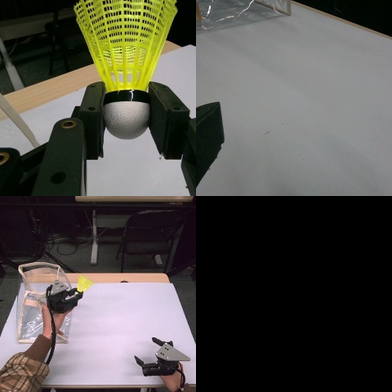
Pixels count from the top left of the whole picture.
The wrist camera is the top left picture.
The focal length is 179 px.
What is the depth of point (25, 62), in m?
1.661
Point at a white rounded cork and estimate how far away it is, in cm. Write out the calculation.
Pixel: (126, 119)
Endpoints: (126, 101), (126, 138)
Apparent span = 138 - 101 = 37 px
Actual span ≈ 1.9 cm
Depth = focal length · actual span / apparent span = 179 · 1.9 / 37 = 9.2 cm
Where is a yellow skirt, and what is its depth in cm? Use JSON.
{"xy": [126, 39], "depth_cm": 9.0}
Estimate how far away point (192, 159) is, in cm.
7.1
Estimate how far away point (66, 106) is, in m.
0.346
